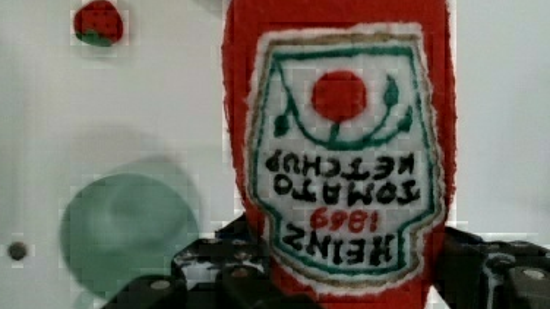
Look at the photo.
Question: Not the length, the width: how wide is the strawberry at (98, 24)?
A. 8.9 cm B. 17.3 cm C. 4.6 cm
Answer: C.

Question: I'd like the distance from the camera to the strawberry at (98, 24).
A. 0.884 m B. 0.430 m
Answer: B.

